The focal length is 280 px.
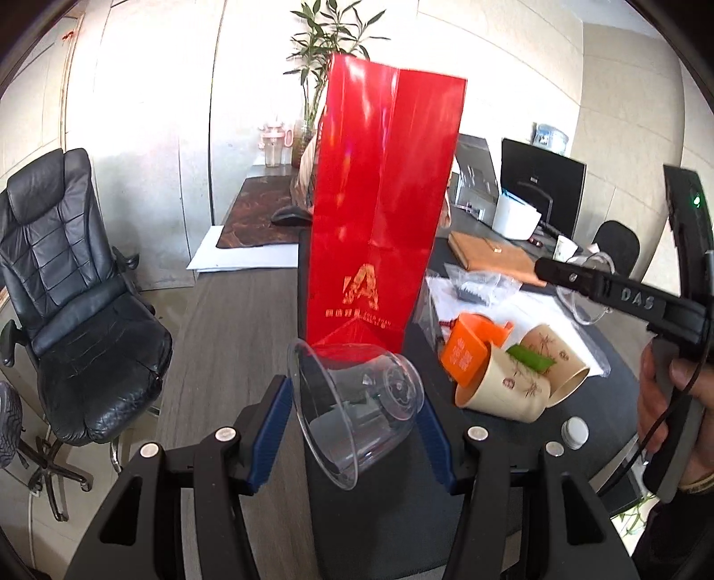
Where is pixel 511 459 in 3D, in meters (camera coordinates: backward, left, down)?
(-0.065, -0.049, 0.046)

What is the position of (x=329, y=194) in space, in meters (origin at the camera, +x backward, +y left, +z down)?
(-0.198, 0.017, -0.088)

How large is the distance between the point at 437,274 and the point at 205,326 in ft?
1.239

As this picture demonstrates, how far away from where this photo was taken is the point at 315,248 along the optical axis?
226 mm

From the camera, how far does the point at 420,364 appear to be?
0.305 m

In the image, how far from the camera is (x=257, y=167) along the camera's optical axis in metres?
1.157

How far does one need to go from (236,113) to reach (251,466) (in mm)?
1504

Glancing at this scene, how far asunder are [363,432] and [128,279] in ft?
3.845

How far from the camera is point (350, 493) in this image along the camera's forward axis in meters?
0.185

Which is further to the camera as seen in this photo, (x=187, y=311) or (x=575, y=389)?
(x=187, y=311)

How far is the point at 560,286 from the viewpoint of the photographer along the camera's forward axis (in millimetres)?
155

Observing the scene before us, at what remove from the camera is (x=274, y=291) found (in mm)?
390

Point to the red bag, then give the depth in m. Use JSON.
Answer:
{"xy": [379, 201], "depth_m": 0.205}

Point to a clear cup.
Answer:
(353,402)

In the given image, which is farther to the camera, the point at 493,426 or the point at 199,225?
the point at 199,225

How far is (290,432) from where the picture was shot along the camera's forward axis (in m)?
0.225

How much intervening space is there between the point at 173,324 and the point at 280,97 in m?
1.335

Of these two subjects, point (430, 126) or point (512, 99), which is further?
point (512, 99)

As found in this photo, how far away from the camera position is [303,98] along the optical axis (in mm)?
1057
